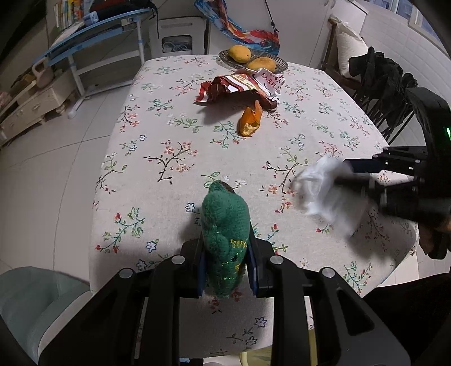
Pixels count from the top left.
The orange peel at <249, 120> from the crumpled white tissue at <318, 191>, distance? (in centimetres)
10.9 cm
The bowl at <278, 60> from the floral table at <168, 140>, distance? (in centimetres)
33.7 cm
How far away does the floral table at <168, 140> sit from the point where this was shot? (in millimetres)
181 mm
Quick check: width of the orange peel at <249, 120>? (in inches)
0.9 in
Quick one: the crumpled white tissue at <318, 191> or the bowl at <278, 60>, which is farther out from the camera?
the bowl
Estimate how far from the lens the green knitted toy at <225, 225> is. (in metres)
0.082 m
